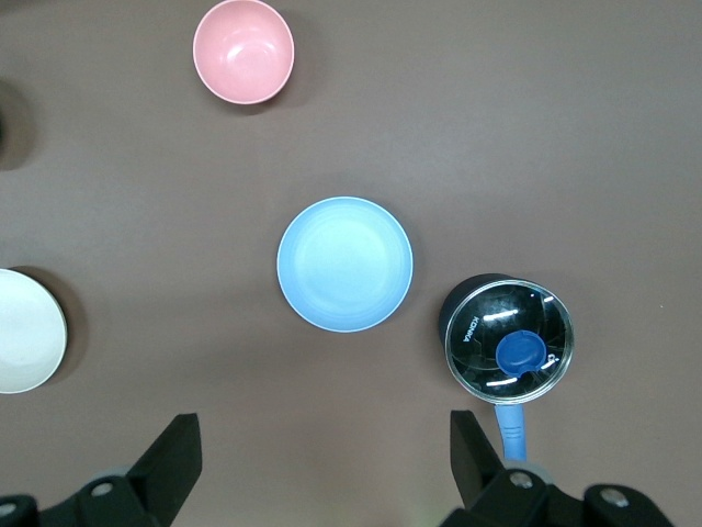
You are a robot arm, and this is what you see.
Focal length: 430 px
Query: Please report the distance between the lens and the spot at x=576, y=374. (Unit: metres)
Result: It's 0.654 metres away.
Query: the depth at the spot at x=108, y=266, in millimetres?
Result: I'd say 657 millimetres.
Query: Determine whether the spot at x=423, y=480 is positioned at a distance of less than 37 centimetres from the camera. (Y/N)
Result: N
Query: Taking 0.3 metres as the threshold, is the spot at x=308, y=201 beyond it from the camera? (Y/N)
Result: Y
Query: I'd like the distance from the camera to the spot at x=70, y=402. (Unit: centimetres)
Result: Looks like 68.5 centimetres.
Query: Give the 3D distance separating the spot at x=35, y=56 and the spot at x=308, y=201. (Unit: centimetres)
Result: roughly 45.7 centimetres
